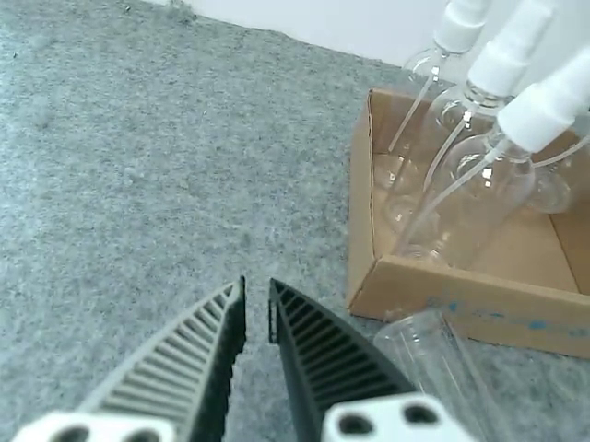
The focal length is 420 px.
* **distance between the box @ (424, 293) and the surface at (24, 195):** 27 cm.
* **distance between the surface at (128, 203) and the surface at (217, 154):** 8 cm.
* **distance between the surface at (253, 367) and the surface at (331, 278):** 8 cm.
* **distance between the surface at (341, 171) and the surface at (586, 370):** 22 cm.
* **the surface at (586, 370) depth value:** 27 cm.
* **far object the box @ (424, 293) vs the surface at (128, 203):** The surface at (128, 203).
